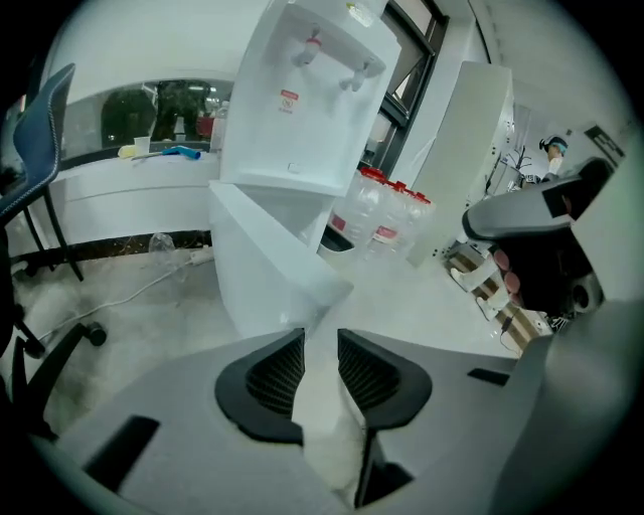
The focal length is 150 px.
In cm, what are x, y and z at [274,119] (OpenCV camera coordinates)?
(-8.6, -24.3, 21.1)

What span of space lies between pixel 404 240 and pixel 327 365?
0.957 metres

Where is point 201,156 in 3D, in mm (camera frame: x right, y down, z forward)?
(-438, -357, 408)

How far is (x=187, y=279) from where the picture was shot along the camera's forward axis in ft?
1.432

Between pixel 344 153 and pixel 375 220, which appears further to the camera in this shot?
pixel 375 220

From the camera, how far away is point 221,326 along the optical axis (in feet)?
1.238

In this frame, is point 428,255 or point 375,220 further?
point 428,255

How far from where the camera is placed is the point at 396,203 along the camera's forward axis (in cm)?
76.2

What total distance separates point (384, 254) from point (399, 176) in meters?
0.738

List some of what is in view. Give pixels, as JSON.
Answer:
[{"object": "water dispenser", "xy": [314, 91]}, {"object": "cabinet door", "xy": [265, 265]}]

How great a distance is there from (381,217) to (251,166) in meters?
0.639

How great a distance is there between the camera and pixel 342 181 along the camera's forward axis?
35.2cm

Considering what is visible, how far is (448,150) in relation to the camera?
784 millimetres

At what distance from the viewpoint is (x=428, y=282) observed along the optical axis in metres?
1.028

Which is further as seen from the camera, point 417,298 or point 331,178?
point 417,298

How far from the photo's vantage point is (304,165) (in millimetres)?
303

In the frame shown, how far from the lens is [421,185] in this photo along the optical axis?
3.322 ft

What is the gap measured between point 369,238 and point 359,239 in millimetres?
66
